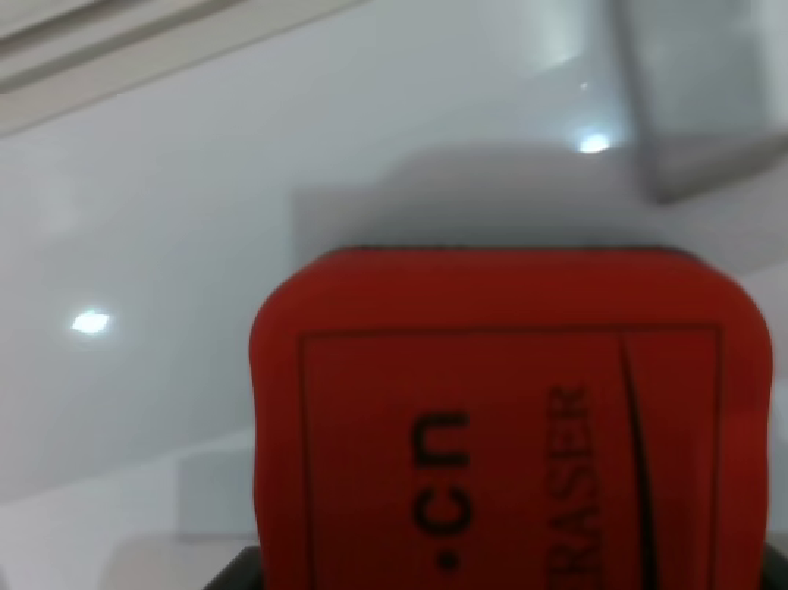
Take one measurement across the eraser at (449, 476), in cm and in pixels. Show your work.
Physical size: about 5.0 cm
Opposite edges: (256, 476), (768, 476)
Size in the image = 768 - 256 = 512 px
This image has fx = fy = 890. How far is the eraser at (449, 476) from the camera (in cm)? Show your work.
Distance from the camera = focal length * physical size / size in the image = 890 * 5.0 / 512 = 8.7 cm
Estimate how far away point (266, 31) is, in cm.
10.4
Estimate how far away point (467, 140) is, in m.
0.11
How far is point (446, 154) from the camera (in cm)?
10.7
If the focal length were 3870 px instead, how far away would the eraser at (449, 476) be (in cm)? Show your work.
Distance from the camera = focal length * physical size / size in the image = 3870 * 5.0 / 512 = 37.8 cm
